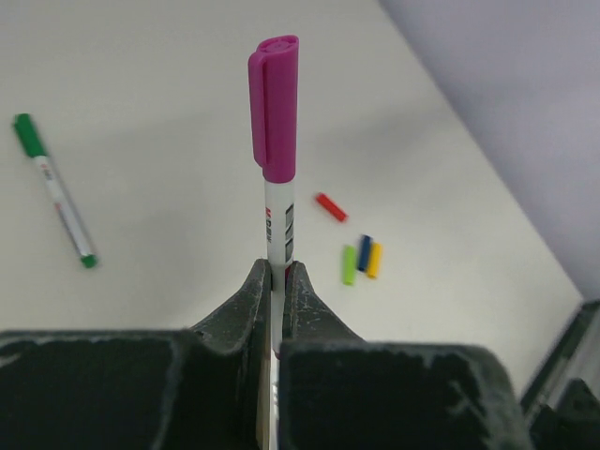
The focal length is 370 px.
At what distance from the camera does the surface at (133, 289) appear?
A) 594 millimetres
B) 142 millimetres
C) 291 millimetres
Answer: C)
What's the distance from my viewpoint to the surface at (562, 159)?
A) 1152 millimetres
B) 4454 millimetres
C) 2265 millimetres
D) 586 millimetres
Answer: D)
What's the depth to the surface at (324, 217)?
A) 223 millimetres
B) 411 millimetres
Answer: B)
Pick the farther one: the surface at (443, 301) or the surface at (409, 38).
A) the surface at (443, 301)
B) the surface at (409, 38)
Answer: B)
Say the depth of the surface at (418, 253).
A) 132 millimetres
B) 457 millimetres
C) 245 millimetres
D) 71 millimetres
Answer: B)
